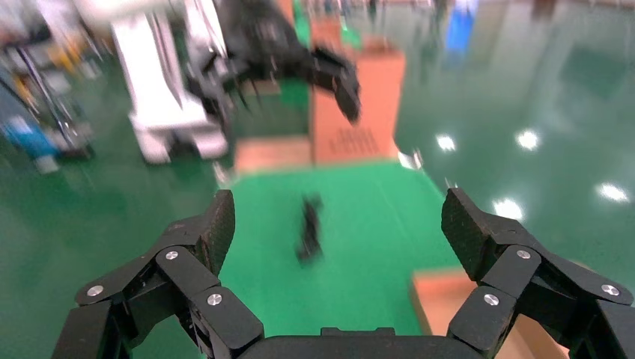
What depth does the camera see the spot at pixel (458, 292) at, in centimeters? 58.6 centimeters
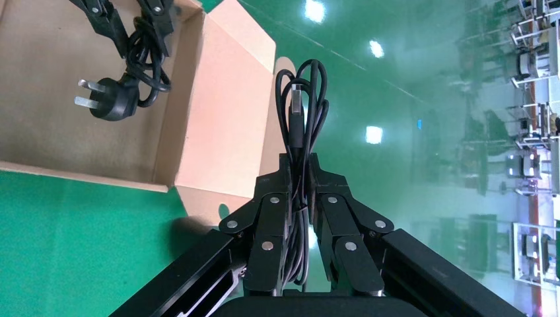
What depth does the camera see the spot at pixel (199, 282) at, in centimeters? 8.6 centimeters
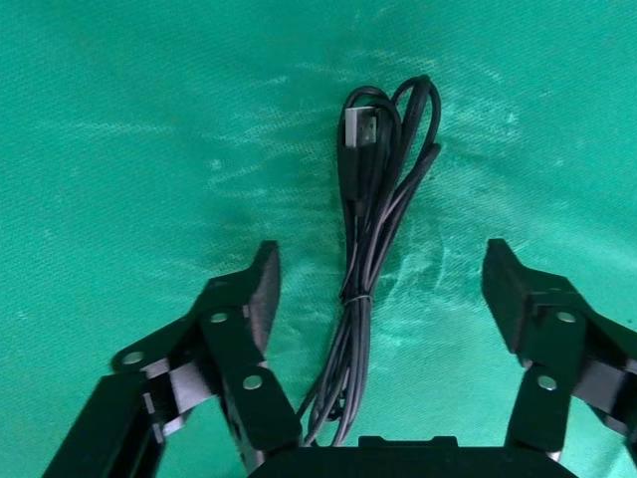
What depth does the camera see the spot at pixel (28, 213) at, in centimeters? 17.2 centimeters
